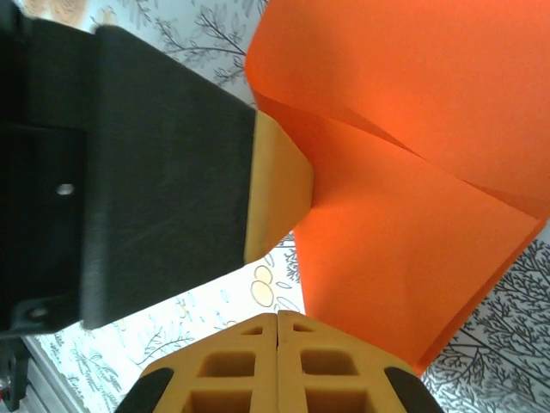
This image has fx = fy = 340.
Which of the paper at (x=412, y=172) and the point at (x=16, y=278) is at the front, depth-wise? the point at (x=16, y=278)
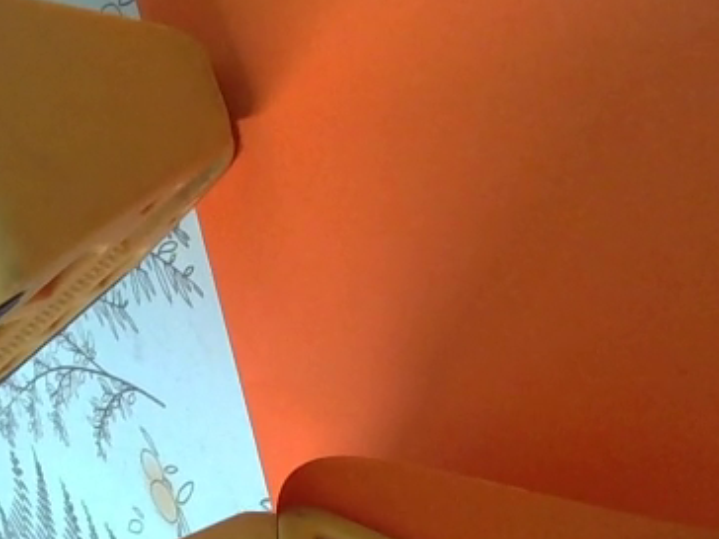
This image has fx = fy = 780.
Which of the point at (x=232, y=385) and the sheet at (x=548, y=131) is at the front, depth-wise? the sheet at (x=548, y=131)
